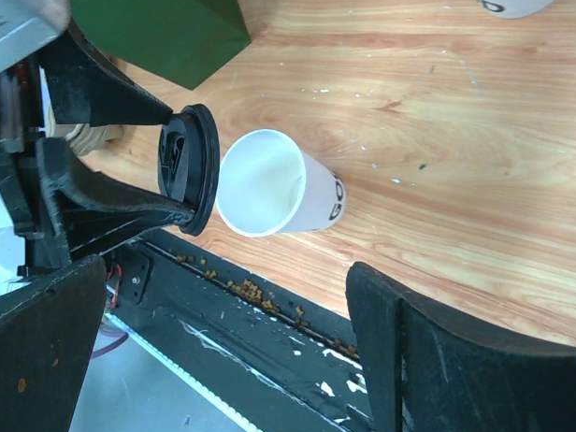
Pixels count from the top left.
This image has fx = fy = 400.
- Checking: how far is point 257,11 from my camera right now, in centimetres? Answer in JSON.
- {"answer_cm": 48.9}
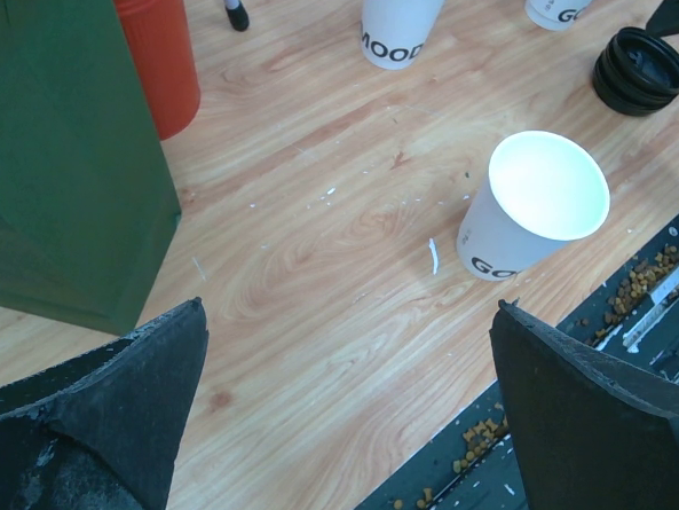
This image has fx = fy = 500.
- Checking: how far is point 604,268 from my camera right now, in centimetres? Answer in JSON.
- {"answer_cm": 44.6}
